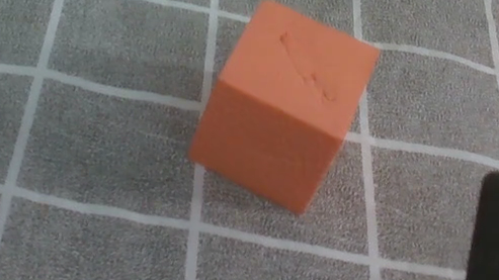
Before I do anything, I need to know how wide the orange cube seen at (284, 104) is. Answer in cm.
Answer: Approximately 3.4 cm.
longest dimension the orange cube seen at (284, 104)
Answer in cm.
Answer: Approximately 4.8 cm.
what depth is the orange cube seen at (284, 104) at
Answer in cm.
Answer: Approximately 22.3 cm.
